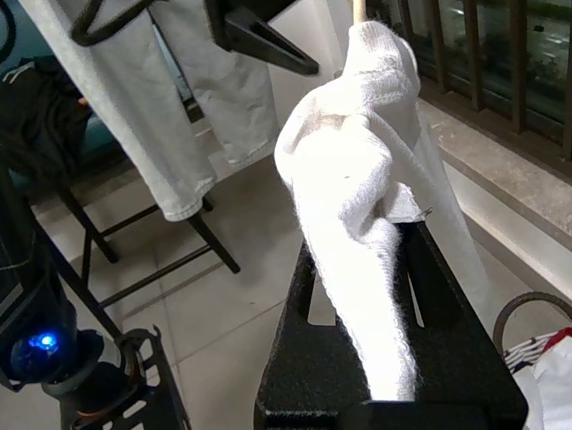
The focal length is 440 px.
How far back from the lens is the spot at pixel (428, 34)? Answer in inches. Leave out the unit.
40.1
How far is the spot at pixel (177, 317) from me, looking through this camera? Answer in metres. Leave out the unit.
1.265
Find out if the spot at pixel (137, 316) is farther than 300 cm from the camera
nope
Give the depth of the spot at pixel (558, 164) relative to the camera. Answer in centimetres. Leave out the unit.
79.4
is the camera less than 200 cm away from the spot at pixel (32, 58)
yep
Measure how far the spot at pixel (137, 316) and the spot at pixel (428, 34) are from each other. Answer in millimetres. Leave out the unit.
1101
